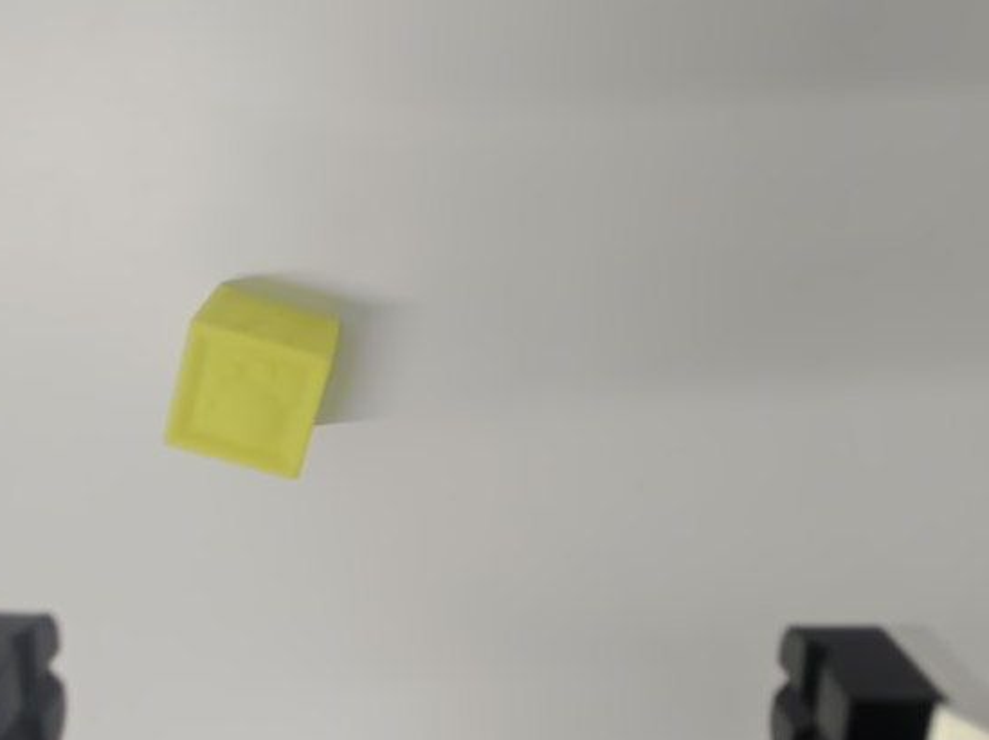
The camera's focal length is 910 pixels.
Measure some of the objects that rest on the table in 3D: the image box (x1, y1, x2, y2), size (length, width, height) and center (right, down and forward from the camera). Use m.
- yellow cube: [166, 284, 339, 479]; [0.056, 0.054, 0.058]; [-0.095, 0.002, 0.366] m

